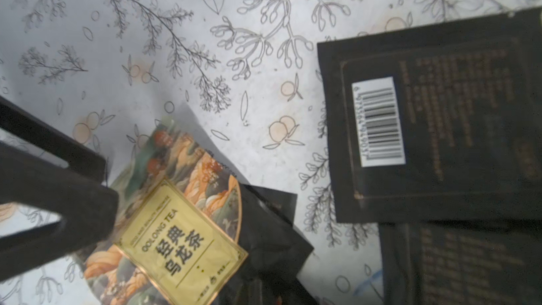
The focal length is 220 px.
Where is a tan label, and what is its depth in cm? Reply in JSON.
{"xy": [189, 258], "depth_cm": 9.7}
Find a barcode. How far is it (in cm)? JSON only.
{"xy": [381, 150], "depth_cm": 9.2}
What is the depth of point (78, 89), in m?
0.135
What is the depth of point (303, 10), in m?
0.113
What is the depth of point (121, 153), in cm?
12.5
